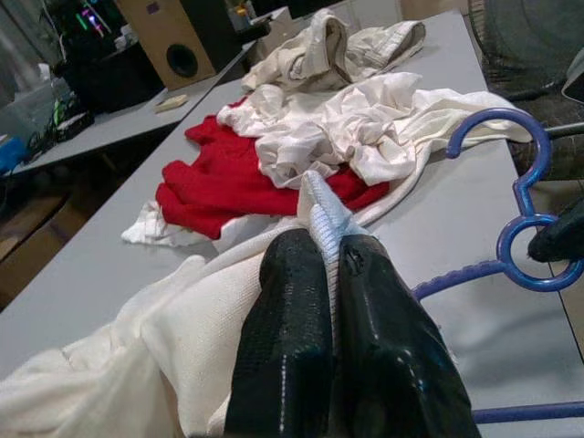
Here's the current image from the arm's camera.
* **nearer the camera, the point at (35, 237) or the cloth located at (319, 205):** the cloth located at (319, 205)
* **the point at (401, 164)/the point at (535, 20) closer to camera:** the point at (401, 164)
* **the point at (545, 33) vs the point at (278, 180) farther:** the point at (545, 33)
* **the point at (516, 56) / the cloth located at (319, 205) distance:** 106.6 centimetres
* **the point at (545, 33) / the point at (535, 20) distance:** 3.8 centimetres
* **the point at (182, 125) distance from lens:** 95.2 centimetres
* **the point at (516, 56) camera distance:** 91.2 centimetres
